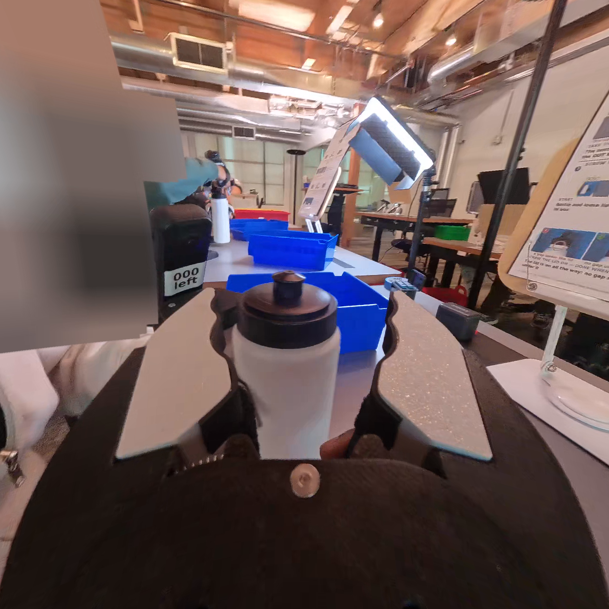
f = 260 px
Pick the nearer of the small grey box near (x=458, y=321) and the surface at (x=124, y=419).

surface at (x=124, y=419)

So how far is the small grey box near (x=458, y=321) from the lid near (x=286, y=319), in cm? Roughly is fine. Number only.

52

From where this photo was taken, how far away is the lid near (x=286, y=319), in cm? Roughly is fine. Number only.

14

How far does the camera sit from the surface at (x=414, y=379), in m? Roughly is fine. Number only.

0.08

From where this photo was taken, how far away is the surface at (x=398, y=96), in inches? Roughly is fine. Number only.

180

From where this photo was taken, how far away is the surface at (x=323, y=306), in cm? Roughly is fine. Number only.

15

